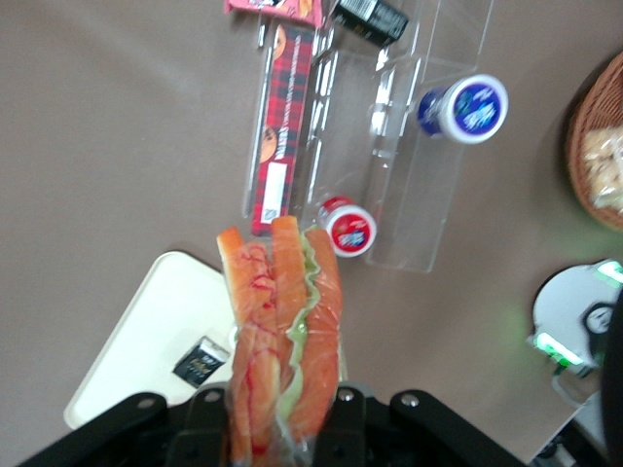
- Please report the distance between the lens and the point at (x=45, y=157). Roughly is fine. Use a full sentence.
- The camera is separated from the point at (x=45, y=157) by 0.52 meters.
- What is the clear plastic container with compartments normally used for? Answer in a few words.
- Holding and sorting items
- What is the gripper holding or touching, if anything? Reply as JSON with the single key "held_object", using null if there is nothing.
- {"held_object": "wrapped sandwich"}
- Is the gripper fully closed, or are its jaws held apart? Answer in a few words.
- Held apart, partly open
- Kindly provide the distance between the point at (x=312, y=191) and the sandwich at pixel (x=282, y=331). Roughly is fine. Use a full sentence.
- The vector from the point at (x=312, y=191) to the sandwich at pixel (x=282, y=331) has a length of 0.44 meters.
